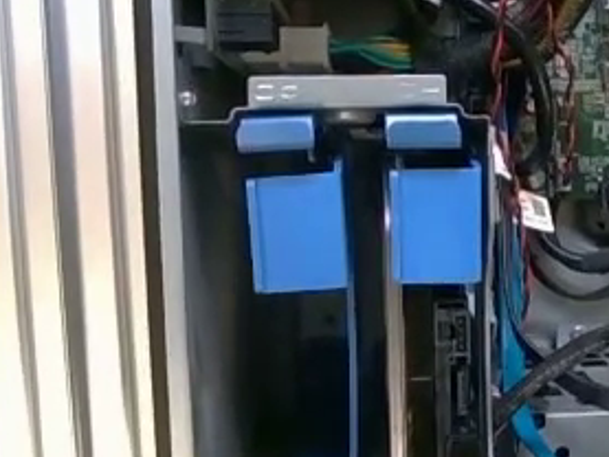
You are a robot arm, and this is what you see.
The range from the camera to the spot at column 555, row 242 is 329mm.
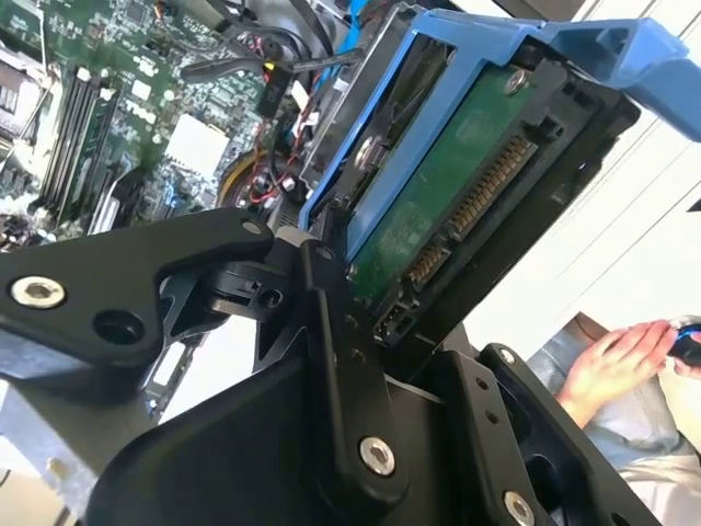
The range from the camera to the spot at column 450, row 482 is 78mm.
